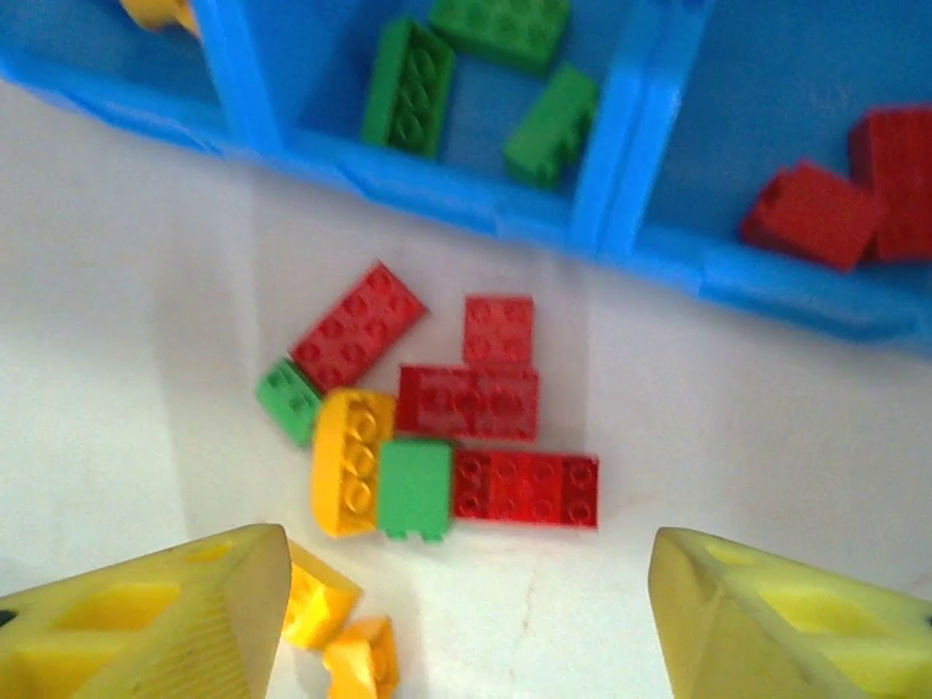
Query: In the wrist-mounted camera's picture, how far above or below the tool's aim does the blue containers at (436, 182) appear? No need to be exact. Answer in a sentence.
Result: In the gripper's frame, the blue containers at (436, 182) sits relative to its pointing line, up or down, at 0.03 m up.
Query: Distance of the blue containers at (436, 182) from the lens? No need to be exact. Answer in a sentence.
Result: From the viewpoint of this photo, the blue containers at (436, 182) are 0.23 m away.
